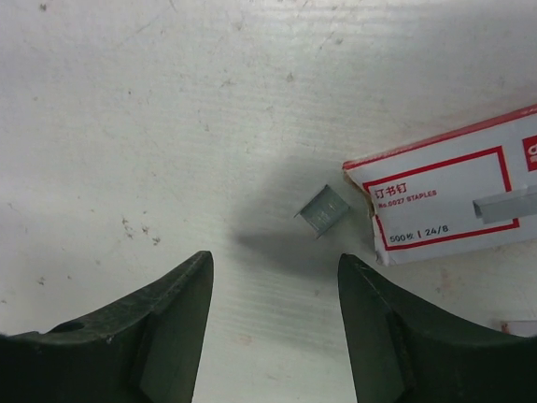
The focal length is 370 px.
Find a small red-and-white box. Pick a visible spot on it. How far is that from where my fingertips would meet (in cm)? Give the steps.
Where the fingertips would meet: pixel (275, 260), depth: about 14.9 cm
Small red-and-white box: pixel (495, 181), depth: about 10.9 cm
Ahead = object depth - fingertip depth = 10.9 - 14.9 = -4.0 cm
Right of the fingertips: about 6.7 cm
Down from the fingertips: about -2.8 cm
Distance = sqrt(ahead^2 + right^2 + down^2) = sqrt((-4.0)^2 + 6.7^2 + (-2.8)^2) = 8.3 cm
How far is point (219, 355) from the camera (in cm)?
19.8
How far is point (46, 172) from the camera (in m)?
0.18
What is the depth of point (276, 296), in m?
0.17
